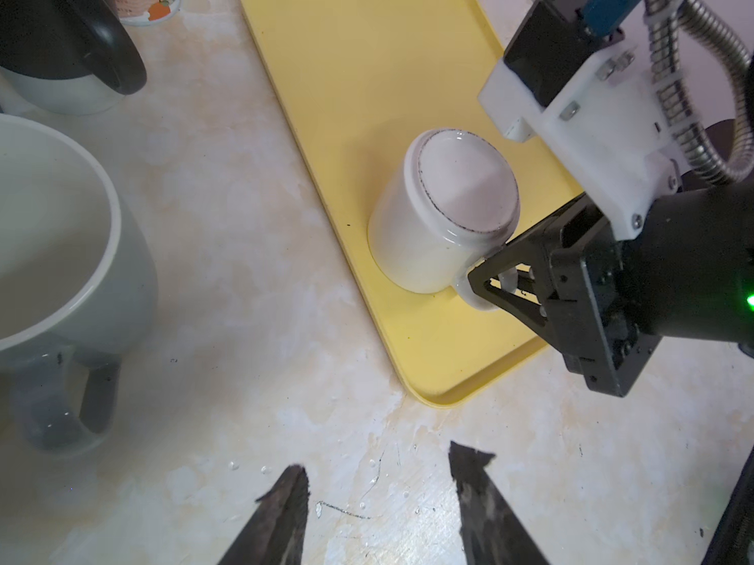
Along the tool's pointing axis, how far past the tip is the white mug at <446, 210>?
a. 1 inch b. 3 inches c. 2 inches d. 5 inches

d. 5 inches

27 inches forward along the gripper axis — would that still leave it short of the yellow tray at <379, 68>?
a. Yes b. No

b. No

Is the white mug at <446, 210> on the left or right of the gripper as seen in the photo?
a. left b. right

b. right

sideways + vertical offset from gripper axis to the yellow tray
a. 0 inches right, 5 inches up b. 0 inches right, 5 inches down

a. 0 inches right, 5 inches up

